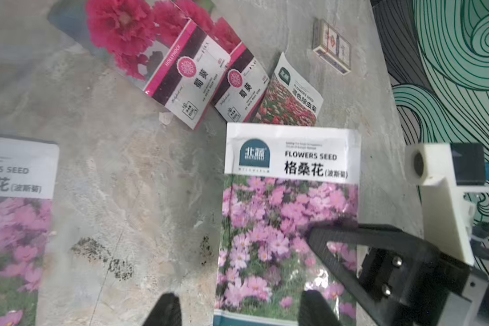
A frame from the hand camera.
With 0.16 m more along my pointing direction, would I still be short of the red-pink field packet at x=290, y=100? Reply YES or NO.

YES.

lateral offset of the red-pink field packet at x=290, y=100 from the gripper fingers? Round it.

0.08 m to the right.

